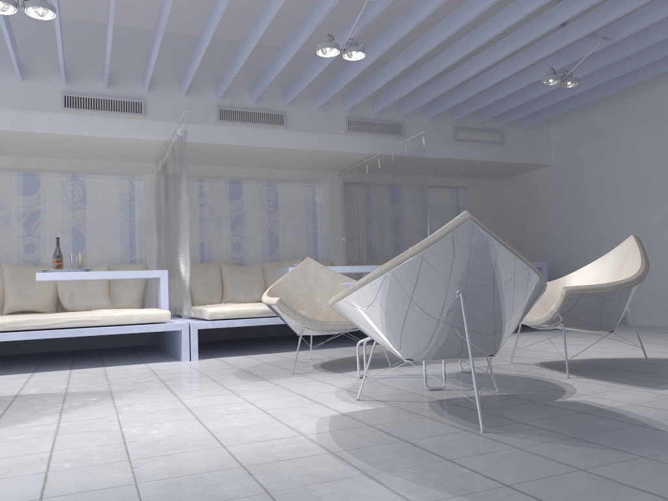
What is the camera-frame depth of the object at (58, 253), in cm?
509.4
